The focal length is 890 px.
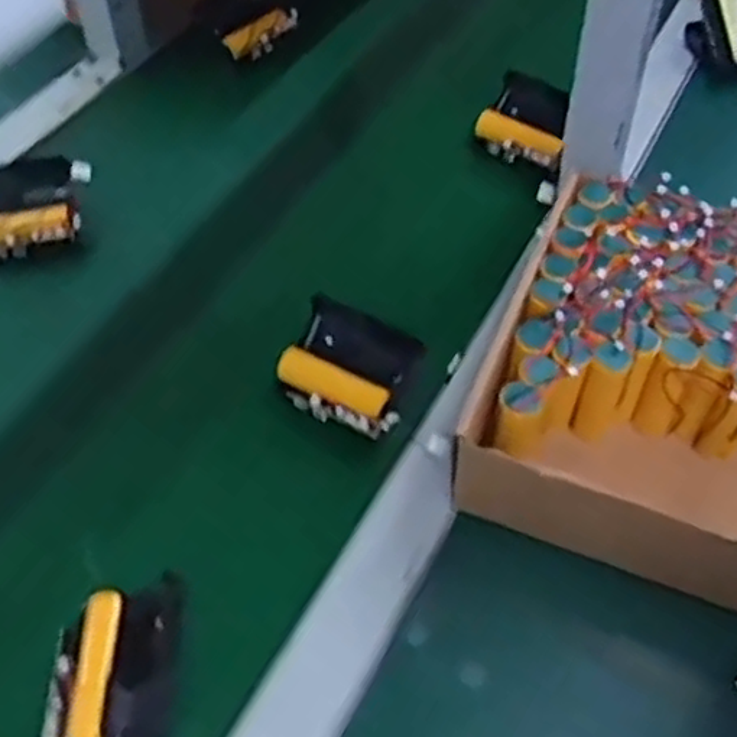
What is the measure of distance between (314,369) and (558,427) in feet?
0.502

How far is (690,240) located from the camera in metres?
0.525

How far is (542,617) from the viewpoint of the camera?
1.554 feet

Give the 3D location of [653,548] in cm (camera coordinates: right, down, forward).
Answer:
(14.4, 8.9, 45.4)

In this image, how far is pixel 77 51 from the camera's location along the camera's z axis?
0.788 metres

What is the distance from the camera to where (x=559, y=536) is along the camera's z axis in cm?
48.9

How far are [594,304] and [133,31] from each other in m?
0.503

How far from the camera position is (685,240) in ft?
1.724

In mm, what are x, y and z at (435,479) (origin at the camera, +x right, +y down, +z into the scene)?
(38, 61, 504)

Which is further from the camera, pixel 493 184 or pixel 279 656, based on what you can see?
pixel 493 184

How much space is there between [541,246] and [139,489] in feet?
0.915

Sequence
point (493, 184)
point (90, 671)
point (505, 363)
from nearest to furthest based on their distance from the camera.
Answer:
point (90, 671)
point (505, 363)
point (493, 184)

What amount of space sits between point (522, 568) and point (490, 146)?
0.349 m

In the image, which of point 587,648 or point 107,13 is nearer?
point 587,648

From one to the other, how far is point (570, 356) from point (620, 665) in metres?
0.158

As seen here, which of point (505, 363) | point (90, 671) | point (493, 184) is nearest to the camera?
point (90, 671)

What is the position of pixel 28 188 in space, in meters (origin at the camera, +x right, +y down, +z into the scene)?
(-0.249, -0.133, 0.648)

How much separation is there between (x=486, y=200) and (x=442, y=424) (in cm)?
24.7

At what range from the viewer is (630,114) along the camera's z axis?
0.561m

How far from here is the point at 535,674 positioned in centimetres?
45.6

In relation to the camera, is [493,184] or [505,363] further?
[493,184]

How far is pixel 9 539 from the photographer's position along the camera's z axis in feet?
1.662

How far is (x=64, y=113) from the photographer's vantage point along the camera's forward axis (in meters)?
0.732
